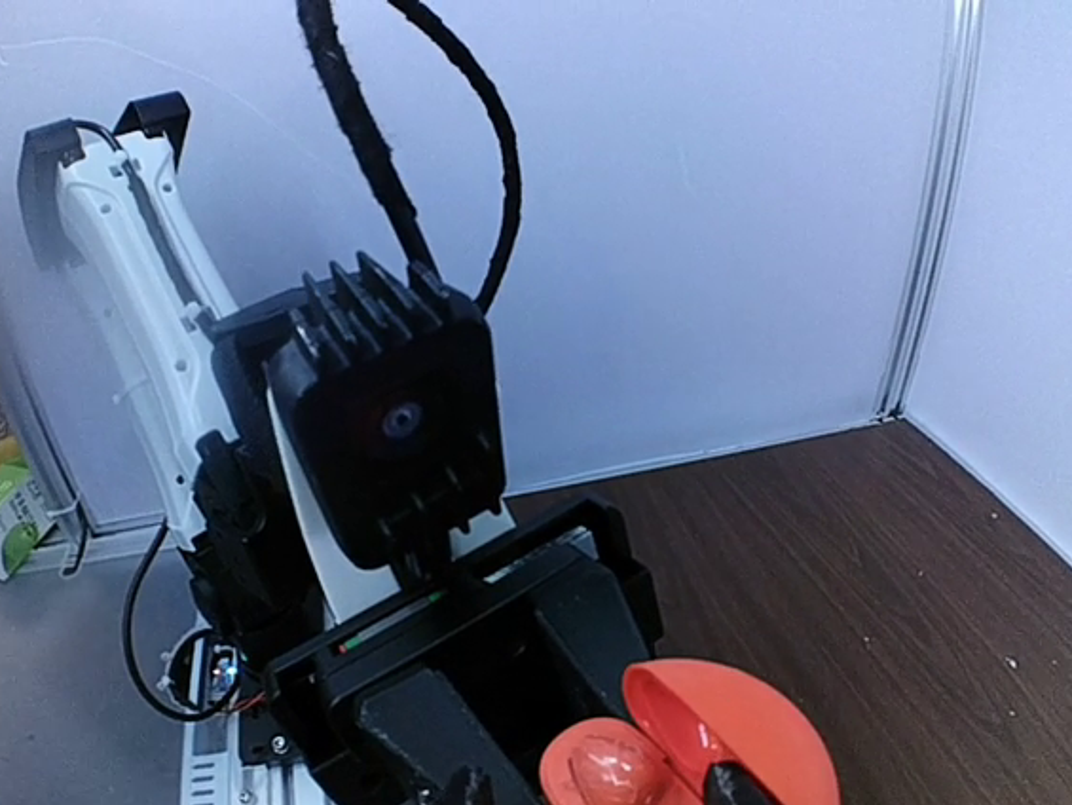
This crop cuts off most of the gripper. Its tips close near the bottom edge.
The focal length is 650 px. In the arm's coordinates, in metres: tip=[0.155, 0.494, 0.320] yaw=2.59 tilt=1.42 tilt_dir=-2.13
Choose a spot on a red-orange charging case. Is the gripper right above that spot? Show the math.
Red-orange charging case: pixel (702, 712)
Spot straight below the gripper: (598, 797)
Error right in the image ≈ 0.016 m
Error up in the image ≈ 0.008 m
Image right, in the arm's axes = (cos(yaw), sin(yaw)) = (cos(2.59), sin(2.59)) = (-0.852, 0.524)
Image up, in the arm's axes = (-sin(yaw), cos(yaw)) = (-0.524, -0.852)
Move = error right × image right + error up × image up = 0.016 × (-0.852, 0.524) + 0.008 × (-0.524, -0.852) = (-0.018, 0.002) m
Target = tip + move = (0.155, 0.494) + (-0.018, 0.002) = (0.137, 0.496) m
Length of the move = √((-0.018)² + 0.002²) = 0.018 m
Lined up (within 0.02 m)? 0.018 < 0.02, so yes
